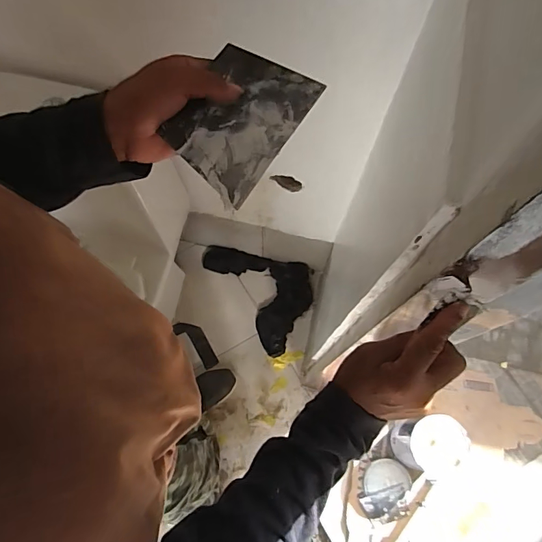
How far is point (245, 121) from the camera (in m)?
0.381
